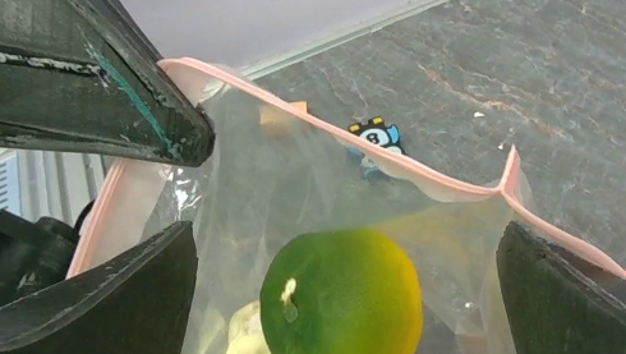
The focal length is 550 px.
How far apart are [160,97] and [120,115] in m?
0.01

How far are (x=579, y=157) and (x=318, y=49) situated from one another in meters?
0.32

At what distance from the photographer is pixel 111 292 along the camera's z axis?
100 millimetres

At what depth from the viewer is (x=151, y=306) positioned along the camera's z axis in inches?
4.63

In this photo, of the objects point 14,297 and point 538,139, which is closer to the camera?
point 14,297

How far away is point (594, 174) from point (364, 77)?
0.869 ft

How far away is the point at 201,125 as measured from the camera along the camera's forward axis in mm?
161

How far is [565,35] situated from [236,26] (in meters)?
0.39

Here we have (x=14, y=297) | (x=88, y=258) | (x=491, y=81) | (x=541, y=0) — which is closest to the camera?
(x=88, y=258)

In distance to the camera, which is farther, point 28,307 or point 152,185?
point 152,185

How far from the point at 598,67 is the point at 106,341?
0.60 meters

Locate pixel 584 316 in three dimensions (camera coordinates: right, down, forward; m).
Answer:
(0.047, 0.024, 0.092)

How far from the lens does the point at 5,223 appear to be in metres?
0.39

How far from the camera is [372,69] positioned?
2.067 feet

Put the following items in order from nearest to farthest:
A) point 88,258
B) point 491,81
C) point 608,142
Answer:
point 88,258 → point 608,142 → point 491,81

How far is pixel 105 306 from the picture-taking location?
0.320 feet

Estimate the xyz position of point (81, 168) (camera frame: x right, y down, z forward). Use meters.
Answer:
(-0.250, -0.010, 0.618)

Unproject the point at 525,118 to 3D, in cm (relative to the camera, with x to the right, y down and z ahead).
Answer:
(21.7, -6.0, 54.8)

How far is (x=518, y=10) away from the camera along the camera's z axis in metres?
0.65

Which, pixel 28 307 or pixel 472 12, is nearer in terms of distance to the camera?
pixel 28 307

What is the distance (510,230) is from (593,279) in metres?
0.04

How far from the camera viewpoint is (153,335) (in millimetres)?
120

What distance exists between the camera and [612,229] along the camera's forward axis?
459mm
